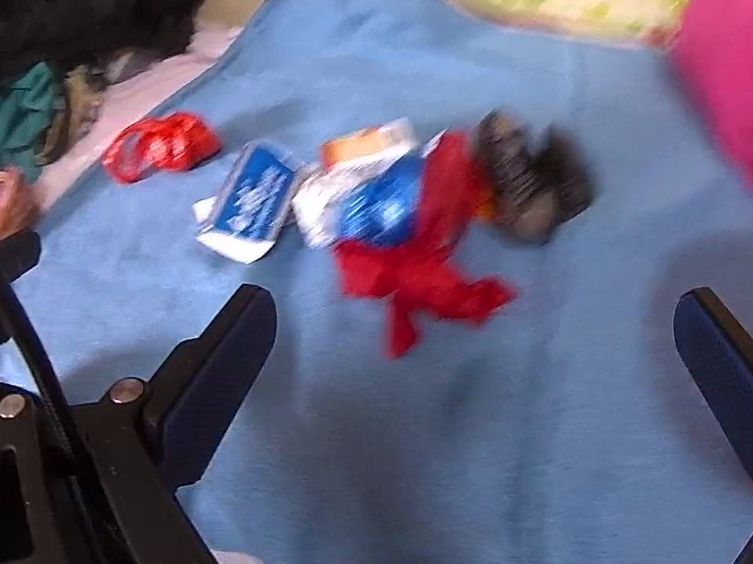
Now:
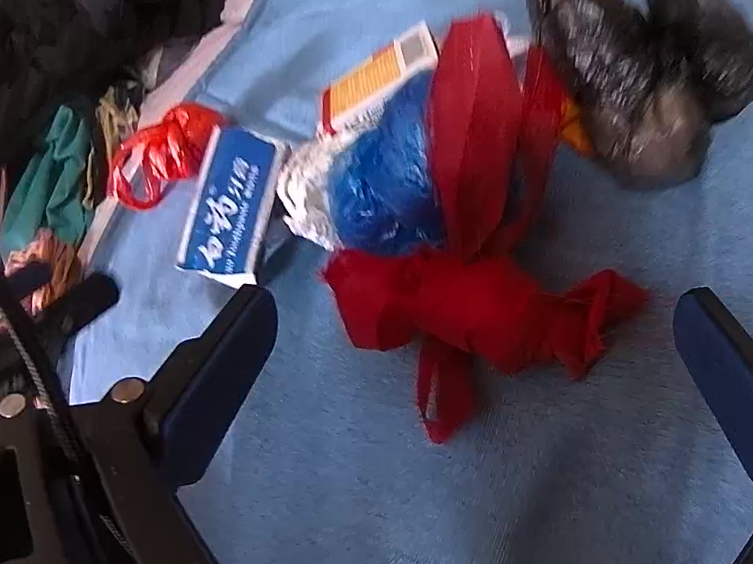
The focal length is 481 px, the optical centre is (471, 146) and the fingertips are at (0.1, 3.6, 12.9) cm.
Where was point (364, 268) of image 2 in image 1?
[361, 252]
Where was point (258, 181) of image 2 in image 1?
[283, 185]
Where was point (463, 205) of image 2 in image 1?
[429, 231]
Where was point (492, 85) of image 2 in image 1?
[457, 172]
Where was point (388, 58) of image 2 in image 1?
[374, 137]
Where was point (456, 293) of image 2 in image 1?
[416, 274]
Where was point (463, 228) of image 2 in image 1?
[424, 241]
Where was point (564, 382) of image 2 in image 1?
[469, 330]
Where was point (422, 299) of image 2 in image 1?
[398, 274]
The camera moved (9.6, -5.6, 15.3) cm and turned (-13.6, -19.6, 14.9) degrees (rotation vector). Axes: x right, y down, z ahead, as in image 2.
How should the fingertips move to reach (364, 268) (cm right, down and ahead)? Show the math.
In image 1: (361, 252)
Lens distortion: small
Without the rotation = (361, 252) rotated by (13.6, 19.6, -14.9) degrees = (542, 138)
Parallax in x = 542 - 364 = 178 px
Pixels from centre = 542 - 471 = 71 px
Depth = (focal length · move right - pixels from centre · move ahead) / parallax = (481 · 9.6 - 71 · 15.3) / 178 = (4617.6 - 1086.3) / 178 = 3531.3 / 178 = 19.8 cm
Right of the camera ≈ -4.6 cm
Down from the camera ≈ 5.2 cm
From the fingertips = (right, down, depth) - fingertips = (-4.6, 5.2, 19.8) - (0.1, 3.6, 12.9) = (-4.7, 1.6, 6.9) cm
Would the fingertips close on that exact spot? no
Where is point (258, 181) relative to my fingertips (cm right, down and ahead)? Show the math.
In image 1: (283, 185)
Lens distortion: noticeable, but triangulation still works here
Without the rotation = (283, 185) rotated by (13.6, 19.6, -14.9) degrees = (456, 95)
Parallax in x = 456 - 258 = 198 px
Pixels from centre = 456 - 471 = -15 px
Depth = (focal length · move right - pixels from centre · move ahead) / parallax = (481 · 9.6 - (-15) · 15.3) / 198 = (4617.6 - (-229.5)) / 198 = 4847.1 / 198 = 24.5 cm
Right of the camera ≈ -11.7 cm
Down from the camera ≈ 1.9 cm
From the fingertips = (right, down, depth) - fingertips = (-11.7, 1.9, 24.5) - (0.1, 3.6, 12.9) = (-11.8, -1.7, 11.6) cm
Would the fingertips close on that exact spot? no
